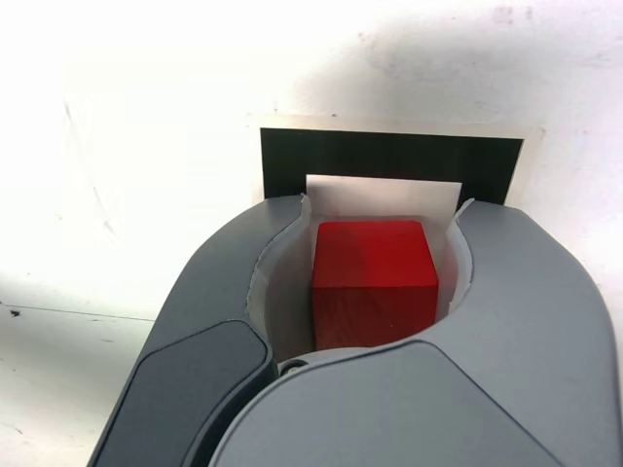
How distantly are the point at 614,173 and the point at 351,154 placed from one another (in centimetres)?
9.6

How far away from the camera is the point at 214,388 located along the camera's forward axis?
0.211 ft

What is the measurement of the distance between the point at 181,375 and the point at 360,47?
113 millimetres

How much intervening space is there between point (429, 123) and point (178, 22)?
94mm

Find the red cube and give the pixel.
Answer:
(375, 280)

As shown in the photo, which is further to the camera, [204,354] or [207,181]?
[207,181]

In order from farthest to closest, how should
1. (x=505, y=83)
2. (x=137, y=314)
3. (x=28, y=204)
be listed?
(x=137, y=314) → (x=28, y=204) → (x=505, y=83)

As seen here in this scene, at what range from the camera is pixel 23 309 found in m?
0.219

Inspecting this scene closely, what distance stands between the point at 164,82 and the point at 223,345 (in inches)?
4.33

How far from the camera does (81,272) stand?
0.647 feet

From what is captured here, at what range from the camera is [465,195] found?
0.490 feet

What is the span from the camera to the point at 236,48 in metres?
0.131

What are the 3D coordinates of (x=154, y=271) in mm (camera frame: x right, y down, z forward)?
(-78, 19, 190)

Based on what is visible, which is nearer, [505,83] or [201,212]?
[505,83]

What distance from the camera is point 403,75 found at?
13.0cm

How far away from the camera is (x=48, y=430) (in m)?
0.290

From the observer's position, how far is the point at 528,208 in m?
0.149

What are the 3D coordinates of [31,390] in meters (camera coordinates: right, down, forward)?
(-0.193, 0.109, 0.263)
